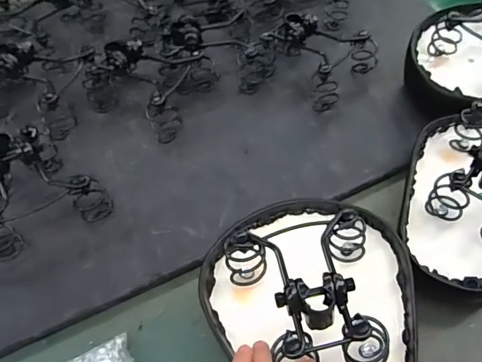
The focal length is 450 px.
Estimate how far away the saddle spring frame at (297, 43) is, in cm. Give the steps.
Edge pixels: (245, 53), (377, 62)
Real span ≈ 21.1 cm
Apparent span = √((377 − 245)² + (62 − 53)²) = 132 px
Distance from the camera = focal length × real span / apparent span = 450 × 21.1 / 132 = 71.9 cm
